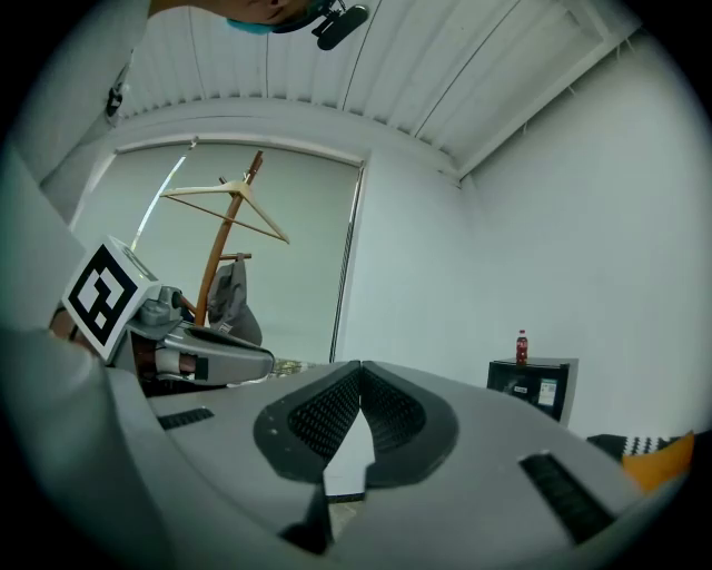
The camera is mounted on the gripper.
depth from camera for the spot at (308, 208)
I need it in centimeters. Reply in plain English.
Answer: Its depth is about 114.4 cm.
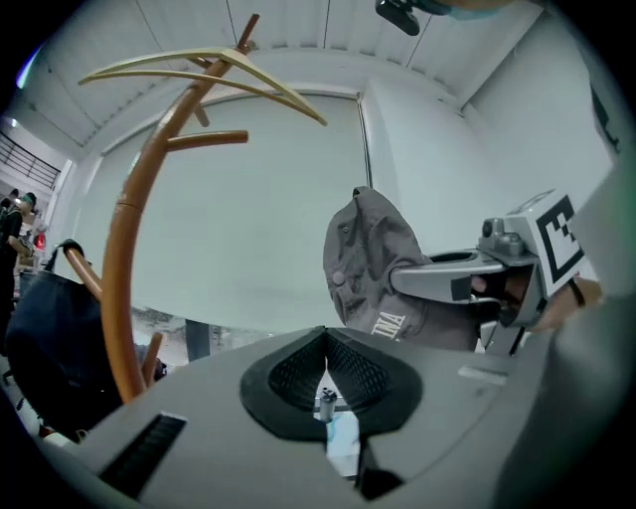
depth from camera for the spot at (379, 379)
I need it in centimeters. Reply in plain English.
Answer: Its depth is about 5.3 cm.
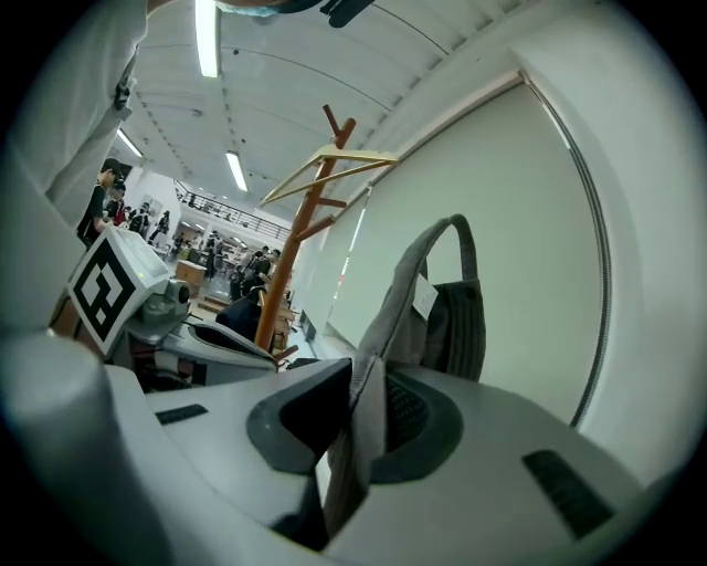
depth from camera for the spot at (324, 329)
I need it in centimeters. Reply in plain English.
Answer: Its depth is about 172.6 cm.
